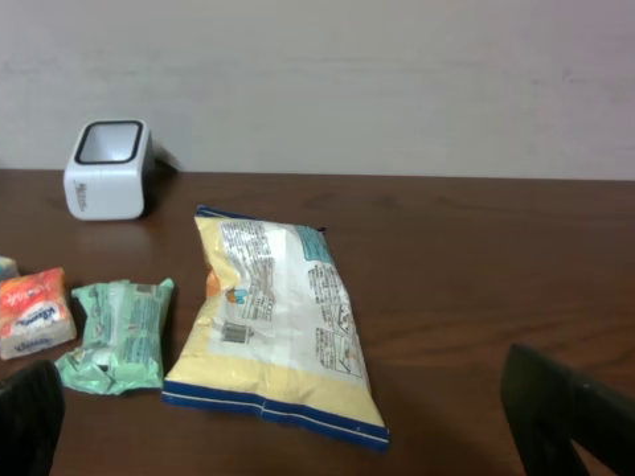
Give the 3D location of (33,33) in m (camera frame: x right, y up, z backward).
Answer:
(-0.364, 0.263, -0.511)

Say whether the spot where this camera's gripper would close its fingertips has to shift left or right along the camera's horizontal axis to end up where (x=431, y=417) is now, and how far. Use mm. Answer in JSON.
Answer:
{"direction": "right", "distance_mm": 82}

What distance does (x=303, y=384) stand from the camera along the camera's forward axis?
244mm

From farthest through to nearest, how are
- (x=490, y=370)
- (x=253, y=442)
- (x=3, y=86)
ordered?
(x=3, y=86)
(x=490, y=370)
(x=253, y=442)

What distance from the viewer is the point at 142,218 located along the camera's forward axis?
0.486m

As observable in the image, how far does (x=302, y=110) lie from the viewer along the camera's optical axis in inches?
22.39

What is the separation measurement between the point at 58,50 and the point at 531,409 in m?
0.641

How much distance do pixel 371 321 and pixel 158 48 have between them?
0.430 m

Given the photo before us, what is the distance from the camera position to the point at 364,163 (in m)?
0.608

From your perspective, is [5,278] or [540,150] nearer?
[5,278]

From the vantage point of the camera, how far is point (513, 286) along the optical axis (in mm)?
406

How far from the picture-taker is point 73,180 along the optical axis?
44.7cm

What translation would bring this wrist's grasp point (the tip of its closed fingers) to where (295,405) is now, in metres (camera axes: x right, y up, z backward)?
(-0.002, -0.060, -0.147)

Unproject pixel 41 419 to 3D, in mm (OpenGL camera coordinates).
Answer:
(-52, -35, -76)

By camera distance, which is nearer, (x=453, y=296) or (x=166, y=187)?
(x=453, y=296)

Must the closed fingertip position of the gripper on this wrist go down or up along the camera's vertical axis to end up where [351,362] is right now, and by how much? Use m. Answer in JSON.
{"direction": "down", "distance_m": 0.041}

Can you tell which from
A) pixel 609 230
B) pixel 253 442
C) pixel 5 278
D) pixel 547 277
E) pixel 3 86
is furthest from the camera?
pixel 3 86

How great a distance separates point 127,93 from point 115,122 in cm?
6.5

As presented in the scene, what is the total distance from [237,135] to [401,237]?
0.270m

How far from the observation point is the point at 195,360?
0.776ft

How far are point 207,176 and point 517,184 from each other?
42.0cm

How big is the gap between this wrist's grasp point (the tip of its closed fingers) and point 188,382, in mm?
154

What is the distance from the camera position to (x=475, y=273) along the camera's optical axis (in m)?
0.420

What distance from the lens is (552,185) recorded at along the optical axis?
1.967ft

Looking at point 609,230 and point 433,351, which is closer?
point 433,351

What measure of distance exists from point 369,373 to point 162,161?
1.463 feet

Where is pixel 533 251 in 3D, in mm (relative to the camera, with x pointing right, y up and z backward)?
(216, -14, -456)
